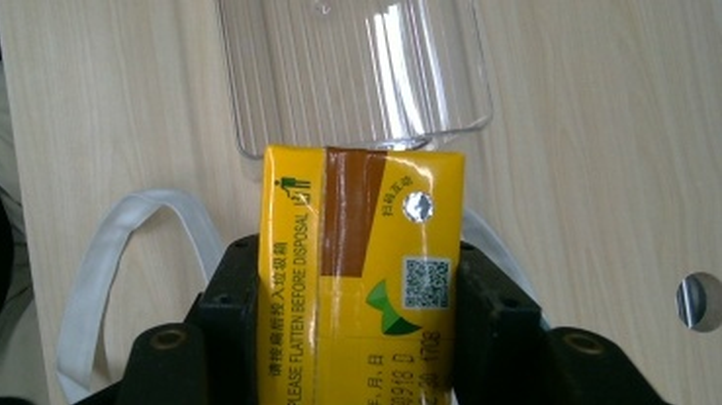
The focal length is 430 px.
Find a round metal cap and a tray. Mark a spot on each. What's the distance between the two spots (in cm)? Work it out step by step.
Round metal cap: at (699, 298), depth ≈ 35.3 cm
Tray: at (353, 67), depth ≈ 32.9 cm
Offset across the image ≈ 34.4 cm
Depth offset = 35.3 − 32.9 = 2.4 cm
Straight-line distance = √(offset across the image² + depth offset²) = √(34.4² + 2.4²) = 34.5 cm
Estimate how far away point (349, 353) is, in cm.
7.0
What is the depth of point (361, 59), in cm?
33.0
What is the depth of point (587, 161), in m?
0.349
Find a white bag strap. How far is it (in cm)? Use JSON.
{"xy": [102, 284], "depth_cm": 29.6}
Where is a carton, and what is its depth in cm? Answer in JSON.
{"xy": [357, 302], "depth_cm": 7.0}
